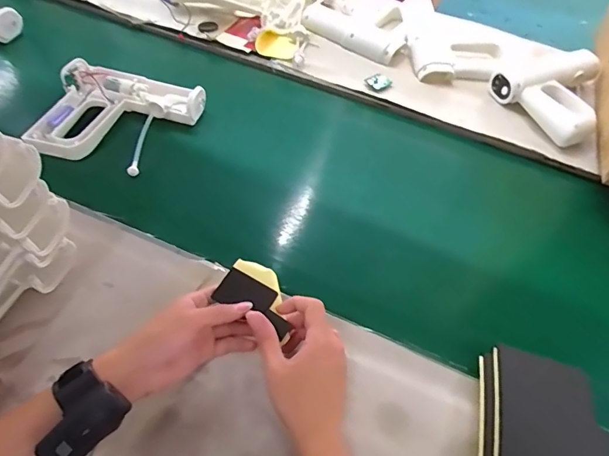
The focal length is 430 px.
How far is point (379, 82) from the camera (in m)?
0.764
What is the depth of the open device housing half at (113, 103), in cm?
65.0
